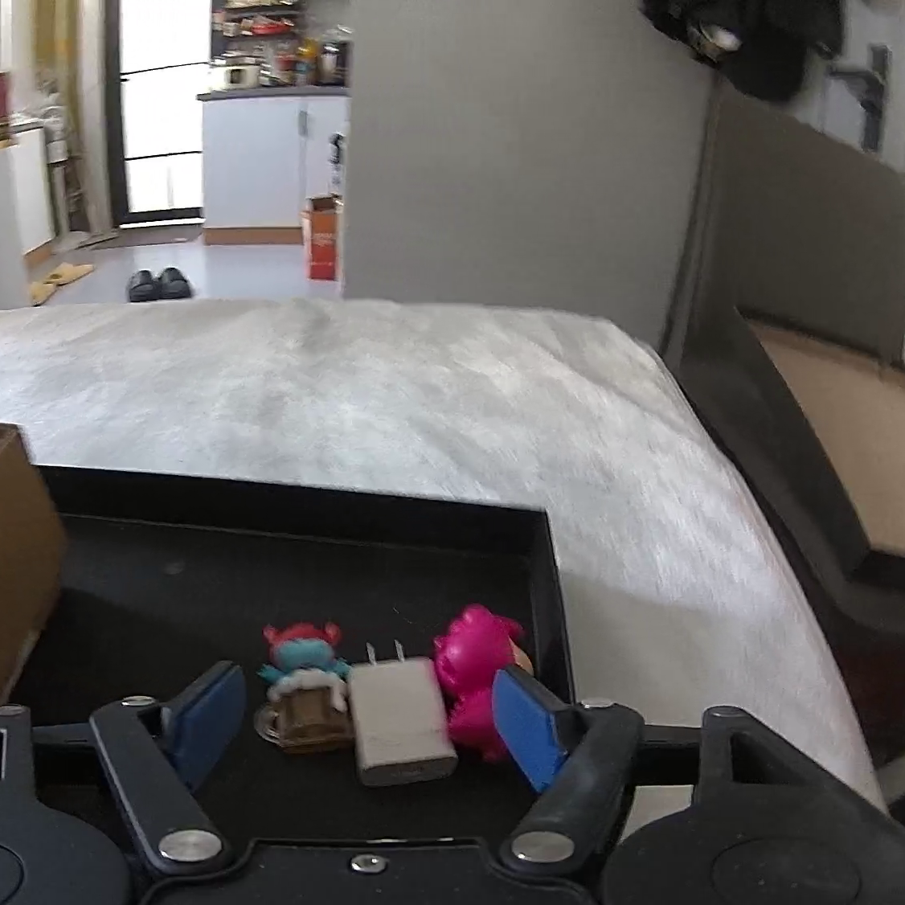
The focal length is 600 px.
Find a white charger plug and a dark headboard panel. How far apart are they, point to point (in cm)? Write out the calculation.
White charger plug: pixel (401, 720), depth: about 21.6 cm
Dark headboard panel: pixel (814, 235), depth: about 52.8 cm
Offset across the image: about 70.8 cm
Depth offset = 52.8 - 21.6 = 31.2 cm
Total distance = sqrt(offset across the image^2 + depth offset^2) = sqrt(70.8^2 + 31.2^2) = 77.4 cm
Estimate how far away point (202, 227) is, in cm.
266.5
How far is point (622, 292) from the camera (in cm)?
141.2
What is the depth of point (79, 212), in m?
2.580
